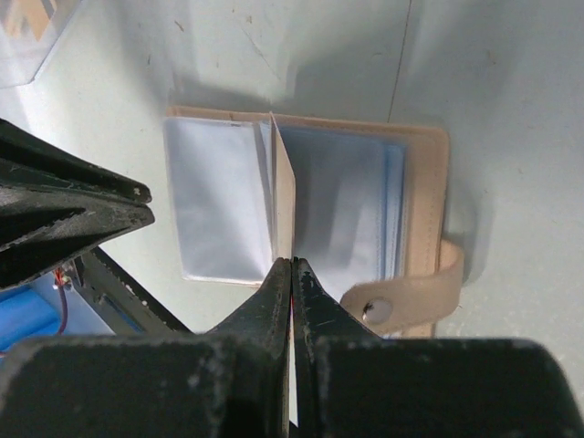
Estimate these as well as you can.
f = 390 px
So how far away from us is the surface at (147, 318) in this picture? It's roughly 15.5 inches from the lens.
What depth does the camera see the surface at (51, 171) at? It's roughly 7.7 inches from the lens.
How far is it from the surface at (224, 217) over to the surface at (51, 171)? It's about 3.5 inches.
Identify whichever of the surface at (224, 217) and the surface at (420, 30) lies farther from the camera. That would be the surface at (224, 217).
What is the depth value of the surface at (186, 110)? The camera is 8.5 inches from the surface at (186, 110).
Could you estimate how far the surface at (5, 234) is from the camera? It's 7.2 inches away.
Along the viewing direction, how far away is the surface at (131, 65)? Its depth is about 9.2 inches.
